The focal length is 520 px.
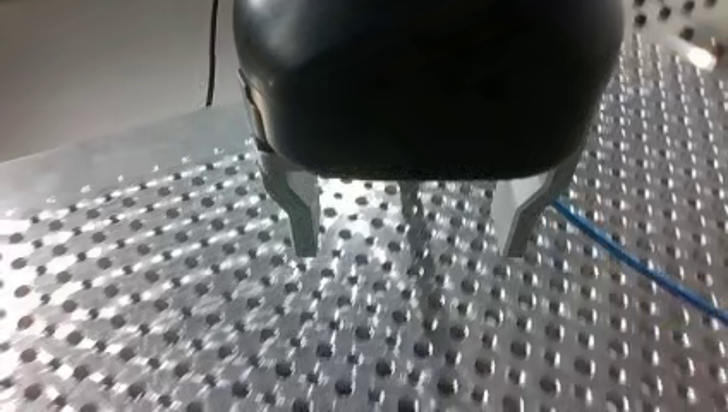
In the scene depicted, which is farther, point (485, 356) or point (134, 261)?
point (134, 261)

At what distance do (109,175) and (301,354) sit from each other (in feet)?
0.57

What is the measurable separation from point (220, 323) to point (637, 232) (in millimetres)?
226

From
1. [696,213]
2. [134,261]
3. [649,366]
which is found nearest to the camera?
[649,366]

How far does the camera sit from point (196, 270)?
0.890 ft

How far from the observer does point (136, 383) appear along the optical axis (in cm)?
23.0

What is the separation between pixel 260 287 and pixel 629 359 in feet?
0.58

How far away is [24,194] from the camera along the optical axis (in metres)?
0.31

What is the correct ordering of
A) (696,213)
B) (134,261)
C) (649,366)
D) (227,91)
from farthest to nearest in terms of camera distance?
(227,91) → (696,213) → (134,261) → (649,366)

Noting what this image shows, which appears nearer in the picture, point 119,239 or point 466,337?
point 466,337

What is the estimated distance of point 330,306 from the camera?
0.840 ft

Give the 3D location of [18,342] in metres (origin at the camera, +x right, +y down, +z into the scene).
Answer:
(-0.164, 0.056, 0.243)

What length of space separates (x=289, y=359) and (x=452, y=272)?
9.3cm

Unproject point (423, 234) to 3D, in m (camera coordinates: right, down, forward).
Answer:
(0.030, 0.007, 0.288)

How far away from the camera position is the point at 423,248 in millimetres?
281

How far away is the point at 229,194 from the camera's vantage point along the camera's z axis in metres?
0.31

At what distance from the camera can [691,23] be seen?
1.478ft

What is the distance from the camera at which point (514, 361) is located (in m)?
0.24

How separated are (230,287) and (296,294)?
3.4cm

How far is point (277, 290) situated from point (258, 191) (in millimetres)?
75

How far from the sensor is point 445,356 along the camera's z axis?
23.9cm

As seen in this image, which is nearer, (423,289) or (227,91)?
(423,289)

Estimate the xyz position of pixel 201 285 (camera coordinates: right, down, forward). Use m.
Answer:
(-0.085, 0.032, 0.265)
